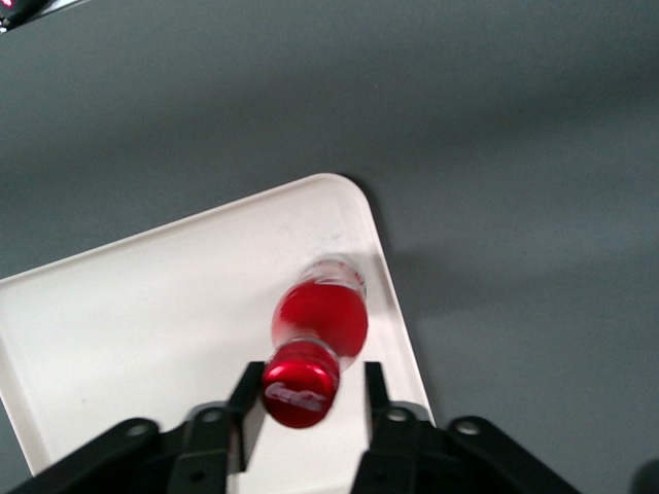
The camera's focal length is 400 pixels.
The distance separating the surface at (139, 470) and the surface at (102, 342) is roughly 30 cm.
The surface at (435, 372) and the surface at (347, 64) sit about 25 cm from each other.
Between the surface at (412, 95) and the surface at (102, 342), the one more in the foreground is the surface at (412, 95).
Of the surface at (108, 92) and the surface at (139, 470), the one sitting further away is the surface at (108, 92).
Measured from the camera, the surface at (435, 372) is 32 cm away.
